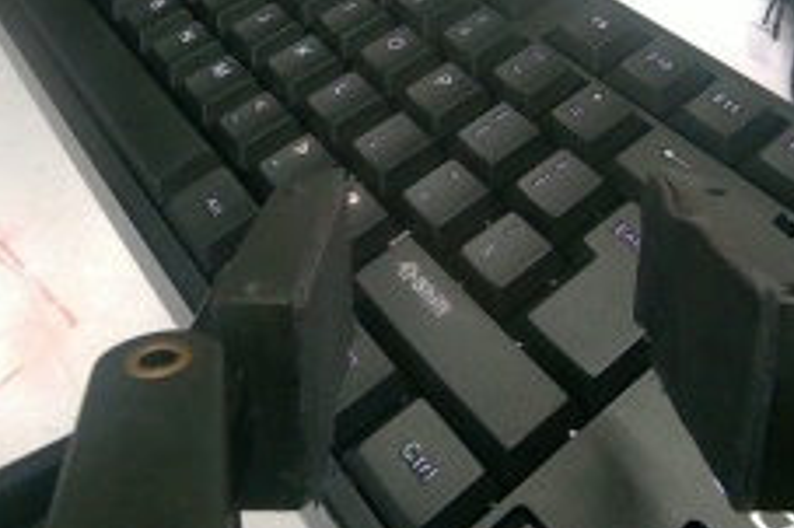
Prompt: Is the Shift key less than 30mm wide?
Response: yep

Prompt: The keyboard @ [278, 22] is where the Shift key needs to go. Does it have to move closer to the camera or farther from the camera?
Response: farther

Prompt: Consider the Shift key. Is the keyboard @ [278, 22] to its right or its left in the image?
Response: left

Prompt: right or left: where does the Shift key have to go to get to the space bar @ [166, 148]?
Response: left

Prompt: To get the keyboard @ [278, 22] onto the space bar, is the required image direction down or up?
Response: down

